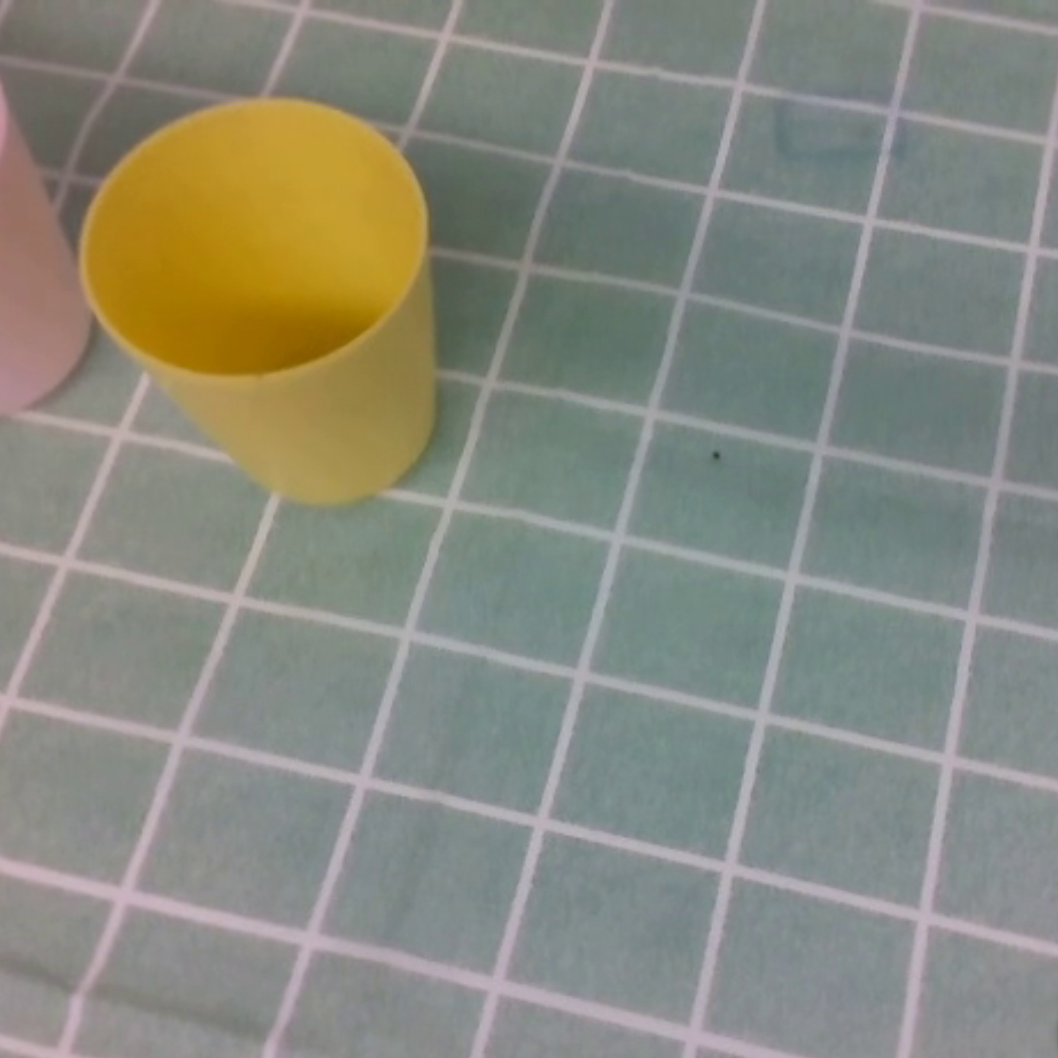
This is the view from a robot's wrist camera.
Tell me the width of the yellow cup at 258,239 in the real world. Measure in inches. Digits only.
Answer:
3.8
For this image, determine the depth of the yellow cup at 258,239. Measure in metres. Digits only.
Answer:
0.361
